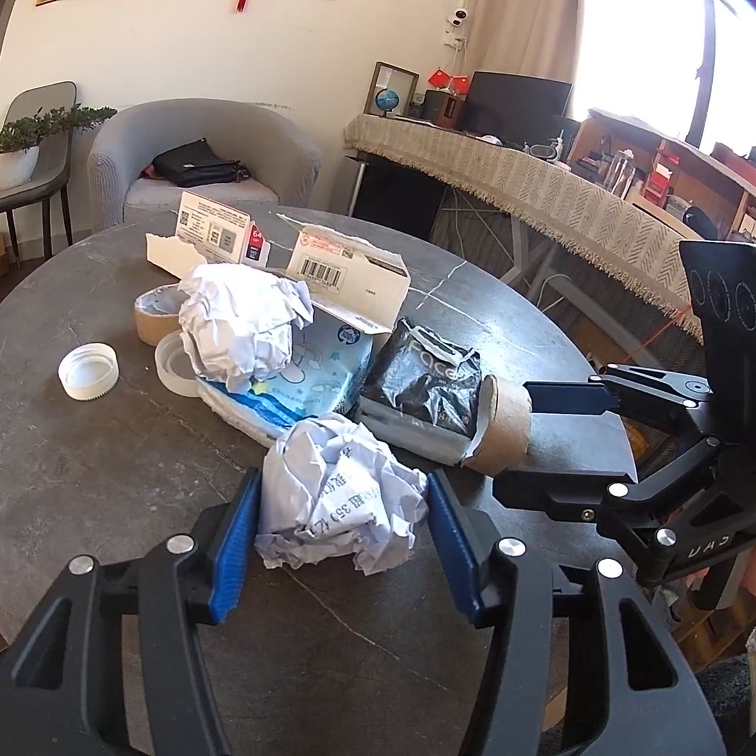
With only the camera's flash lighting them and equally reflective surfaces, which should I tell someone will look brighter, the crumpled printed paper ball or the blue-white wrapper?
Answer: The crumpled printed paper ball
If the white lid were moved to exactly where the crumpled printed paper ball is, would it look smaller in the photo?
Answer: No
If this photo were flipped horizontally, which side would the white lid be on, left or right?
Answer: Right
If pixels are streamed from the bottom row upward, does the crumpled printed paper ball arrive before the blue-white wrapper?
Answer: Yes
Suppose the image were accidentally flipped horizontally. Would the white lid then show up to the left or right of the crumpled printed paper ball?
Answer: Right
